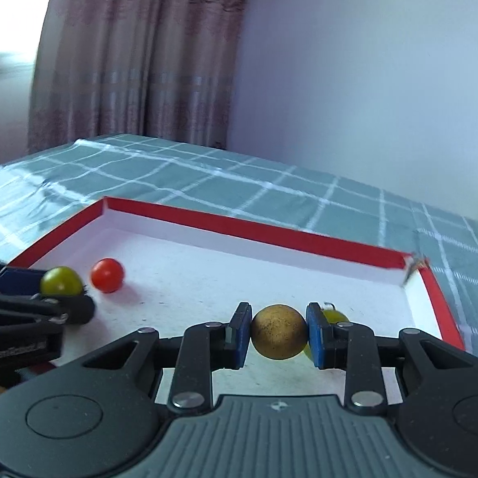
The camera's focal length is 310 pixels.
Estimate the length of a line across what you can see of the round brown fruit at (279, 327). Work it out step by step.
True size ≈ 2.5 cm
Edge pixels: (279, 304), (279, 360)
Size in pixels = 360 − 304 = 56 px
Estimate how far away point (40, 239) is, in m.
0.193
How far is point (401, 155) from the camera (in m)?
0.992
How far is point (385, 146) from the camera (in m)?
1.012
